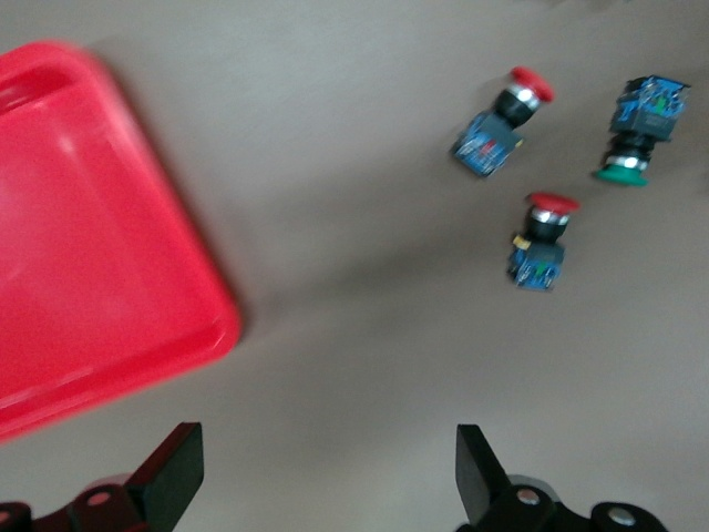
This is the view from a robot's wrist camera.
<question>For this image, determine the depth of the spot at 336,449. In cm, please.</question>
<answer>44.8 cm</answer>
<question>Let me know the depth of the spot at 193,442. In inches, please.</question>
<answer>5.6 in</answer>
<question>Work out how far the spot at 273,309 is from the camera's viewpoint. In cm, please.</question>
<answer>39.0 cm</answer>
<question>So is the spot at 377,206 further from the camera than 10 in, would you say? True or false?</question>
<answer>true</answer>
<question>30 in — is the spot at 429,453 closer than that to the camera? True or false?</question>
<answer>true</answer>
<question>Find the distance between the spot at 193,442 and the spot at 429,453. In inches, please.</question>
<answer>14.4 in</answer>
